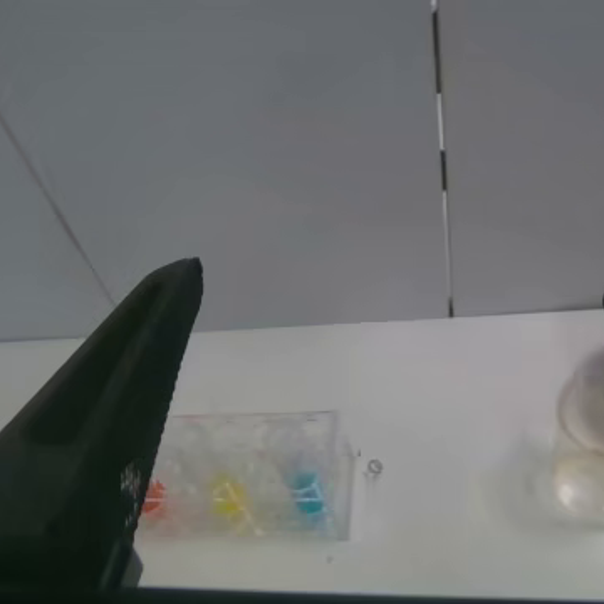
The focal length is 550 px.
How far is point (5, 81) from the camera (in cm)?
46.3
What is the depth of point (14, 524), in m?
0.064
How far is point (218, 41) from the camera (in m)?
0.428
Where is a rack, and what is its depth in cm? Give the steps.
Position in the image: (244, 440)
Edge pixels: (246, 535), (250, 414)
Apparent span = sqrt((250 - 246)**2 + (535 - 414)**2) = 121 px
Real span ~ 10.5 cm
Depth = focal length * real span / apparent span = 550 * 10.5 / 121 = 47.7 cm
